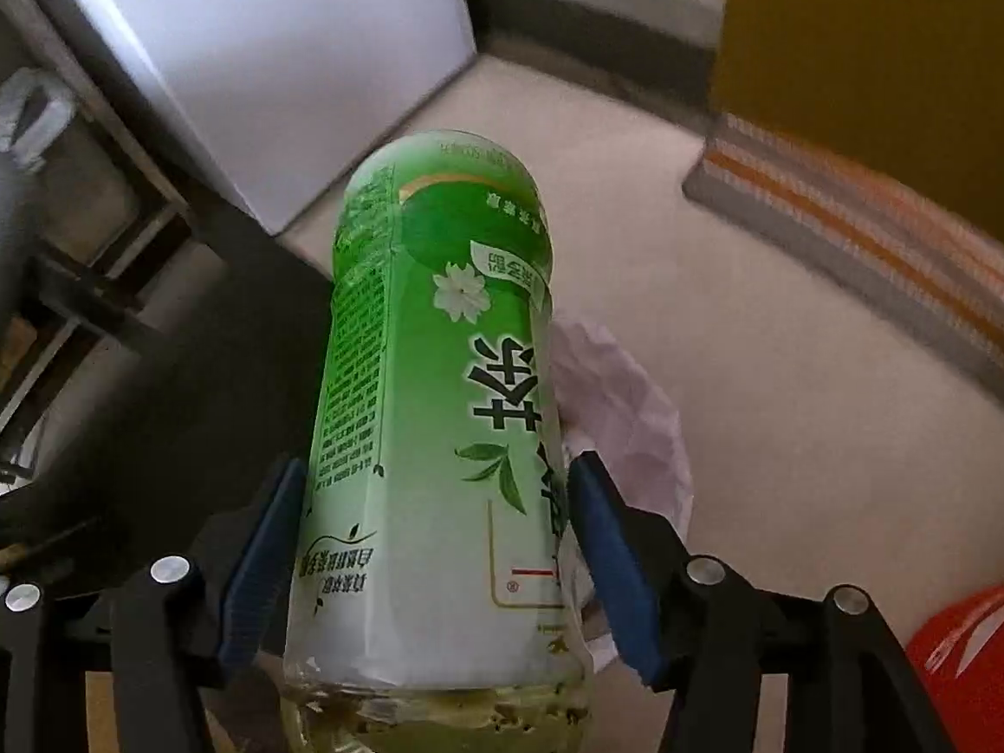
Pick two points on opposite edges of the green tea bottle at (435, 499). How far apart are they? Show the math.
Actual size ≈ 5.4 cm
Endpoints: (305, 494), (566, 504)
Apparent size = √((566 − 305)² + (504 − 494)²) = 261 px
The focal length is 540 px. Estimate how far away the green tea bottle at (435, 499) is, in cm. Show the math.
Depth = focal length × actual size / apparent size = 540 × 5.4 / 261 = 11.2 cm
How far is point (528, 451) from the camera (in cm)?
10.4
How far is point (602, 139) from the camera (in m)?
0.747
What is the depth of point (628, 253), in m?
0.648
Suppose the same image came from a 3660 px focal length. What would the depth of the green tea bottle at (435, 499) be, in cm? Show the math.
Depth = focal length × actual size / apparent size = 3660 × 5.4 / 261 = 75.7 cm
